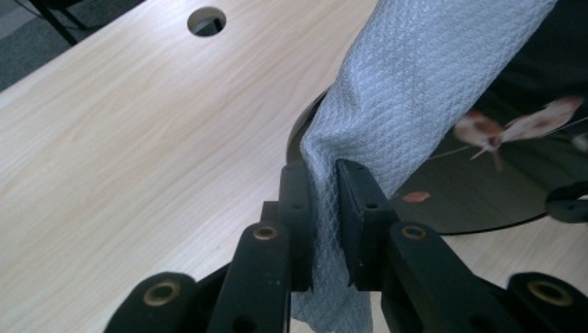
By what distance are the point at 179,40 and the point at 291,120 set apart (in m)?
0.175

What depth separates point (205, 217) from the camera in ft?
0.990

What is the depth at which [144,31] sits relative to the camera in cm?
37.3

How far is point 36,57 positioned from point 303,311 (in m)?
1.560

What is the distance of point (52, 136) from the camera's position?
0.328m

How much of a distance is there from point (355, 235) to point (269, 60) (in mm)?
321

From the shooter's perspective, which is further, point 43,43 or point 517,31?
point 43,43

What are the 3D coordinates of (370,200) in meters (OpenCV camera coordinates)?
(0.020, 0.009, 0.078)

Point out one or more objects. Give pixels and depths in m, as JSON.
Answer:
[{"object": "grey-blue cloth", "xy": [408, 97], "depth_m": 0.110}]

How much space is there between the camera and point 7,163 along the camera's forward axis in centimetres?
31.9

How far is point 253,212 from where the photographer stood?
30.3cm

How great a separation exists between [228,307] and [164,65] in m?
0.367

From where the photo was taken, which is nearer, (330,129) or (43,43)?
(330,129)

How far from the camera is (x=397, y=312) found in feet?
0.222

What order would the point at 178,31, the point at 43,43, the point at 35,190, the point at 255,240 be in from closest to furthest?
the point at 255,240, the point at 35,190, the point at 178,31, the point at 43,43

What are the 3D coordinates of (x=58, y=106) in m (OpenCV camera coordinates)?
(-0.267, -0.069, 0.339)

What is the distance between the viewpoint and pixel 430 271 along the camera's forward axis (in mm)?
57

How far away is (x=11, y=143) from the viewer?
326 mm
